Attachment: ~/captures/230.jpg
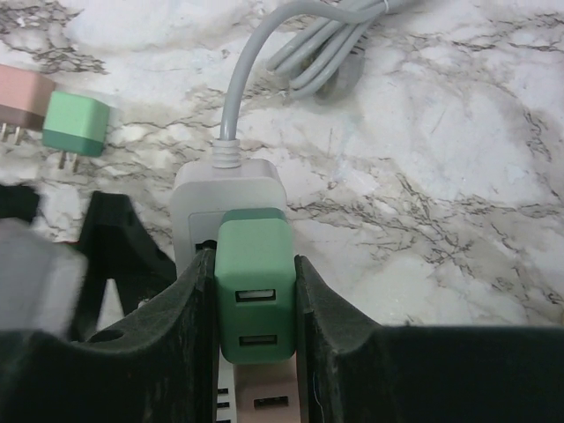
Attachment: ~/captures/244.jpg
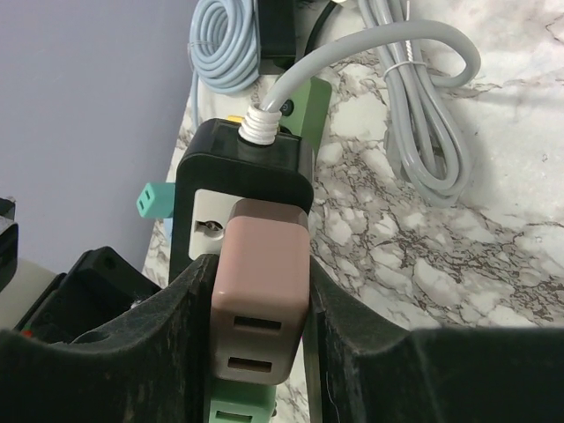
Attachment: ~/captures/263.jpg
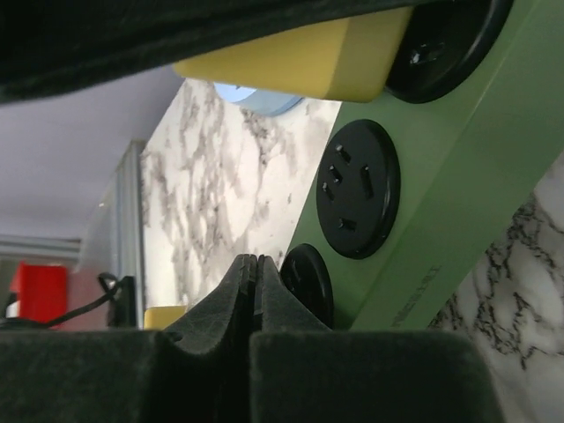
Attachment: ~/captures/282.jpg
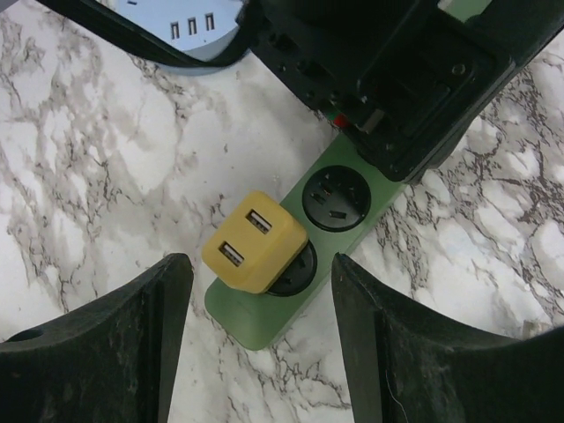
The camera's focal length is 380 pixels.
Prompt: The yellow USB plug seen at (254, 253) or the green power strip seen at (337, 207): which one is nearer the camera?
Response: the yellow USB plug

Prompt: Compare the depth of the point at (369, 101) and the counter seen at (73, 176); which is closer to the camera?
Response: the point at (369, 101)

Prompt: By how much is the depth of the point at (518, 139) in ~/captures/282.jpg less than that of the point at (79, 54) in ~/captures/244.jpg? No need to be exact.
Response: 211 mm

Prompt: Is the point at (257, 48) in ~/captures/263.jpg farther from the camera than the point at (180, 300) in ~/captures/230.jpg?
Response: no

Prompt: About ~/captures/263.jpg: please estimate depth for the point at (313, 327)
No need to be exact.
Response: 81 mm

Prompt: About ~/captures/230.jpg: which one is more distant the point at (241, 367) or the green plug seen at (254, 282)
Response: the point at (241, 367)

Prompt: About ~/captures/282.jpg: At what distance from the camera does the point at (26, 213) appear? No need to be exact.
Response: 272 mm

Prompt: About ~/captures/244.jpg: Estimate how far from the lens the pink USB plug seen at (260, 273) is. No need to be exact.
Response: 111 mm

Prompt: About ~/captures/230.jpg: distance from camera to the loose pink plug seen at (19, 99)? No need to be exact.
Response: 299 mm

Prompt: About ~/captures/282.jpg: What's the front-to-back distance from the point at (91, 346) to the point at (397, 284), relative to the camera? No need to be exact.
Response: 155 mm

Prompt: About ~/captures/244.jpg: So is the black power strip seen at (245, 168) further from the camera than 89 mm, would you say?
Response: yes

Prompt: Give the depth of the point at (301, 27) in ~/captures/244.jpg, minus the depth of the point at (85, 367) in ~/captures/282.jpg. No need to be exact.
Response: 295 mm

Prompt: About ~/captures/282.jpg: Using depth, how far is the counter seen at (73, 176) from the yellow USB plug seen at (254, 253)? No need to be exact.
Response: 180 mm

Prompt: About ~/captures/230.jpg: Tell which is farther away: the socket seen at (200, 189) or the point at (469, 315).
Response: the point at (469, 315)

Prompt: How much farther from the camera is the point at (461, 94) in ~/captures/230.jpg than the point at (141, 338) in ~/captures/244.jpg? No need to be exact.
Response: 226 mm

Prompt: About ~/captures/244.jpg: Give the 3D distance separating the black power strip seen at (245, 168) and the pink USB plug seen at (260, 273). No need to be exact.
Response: 38 mm

